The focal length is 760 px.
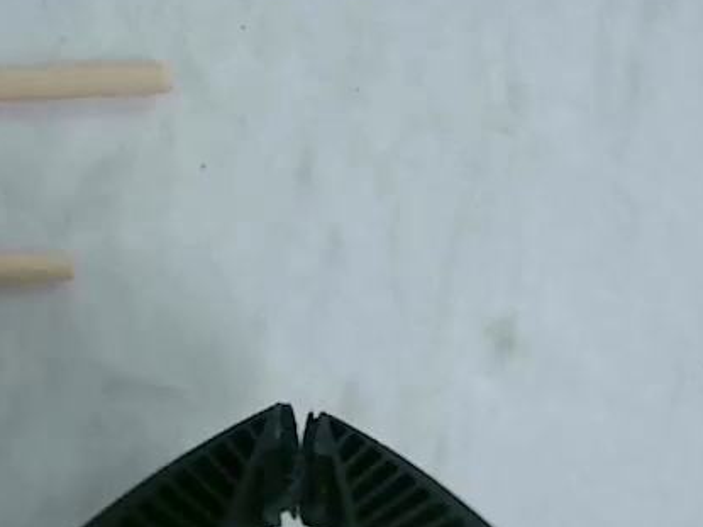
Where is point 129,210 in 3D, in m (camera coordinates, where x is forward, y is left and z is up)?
(0.141, 0.041, 0.010)

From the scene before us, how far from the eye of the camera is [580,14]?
17.5cm

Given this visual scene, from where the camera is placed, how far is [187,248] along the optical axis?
0.14 m

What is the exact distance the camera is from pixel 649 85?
17.9 cm

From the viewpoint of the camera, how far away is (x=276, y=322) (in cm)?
14.8

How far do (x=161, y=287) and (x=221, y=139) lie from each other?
3.1 centimetres

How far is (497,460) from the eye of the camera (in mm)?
160

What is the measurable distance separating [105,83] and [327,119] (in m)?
0.04

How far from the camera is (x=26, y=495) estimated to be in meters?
0.13

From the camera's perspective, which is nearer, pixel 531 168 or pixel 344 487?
pixel 344 487

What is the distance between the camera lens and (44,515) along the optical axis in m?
0.13

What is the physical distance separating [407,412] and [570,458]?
4.0 centimetres

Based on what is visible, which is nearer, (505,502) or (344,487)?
(344,487)

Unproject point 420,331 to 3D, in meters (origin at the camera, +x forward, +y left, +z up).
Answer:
(0.158, -0.014, -0.014)

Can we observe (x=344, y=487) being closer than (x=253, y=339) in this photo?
Yes

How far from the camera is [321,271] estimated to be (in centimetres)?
15.2

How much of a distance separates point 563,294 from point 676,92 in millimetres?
56

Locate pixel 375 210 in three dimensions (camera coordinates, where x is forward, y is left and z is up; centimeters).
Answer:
(15.7, -0.5, 1.1)

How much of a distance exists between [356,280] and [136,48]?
0.06 meters

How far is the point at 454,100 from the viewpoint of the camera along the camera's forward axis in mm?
164

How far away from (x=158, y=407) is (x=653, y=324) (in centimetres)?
11.1
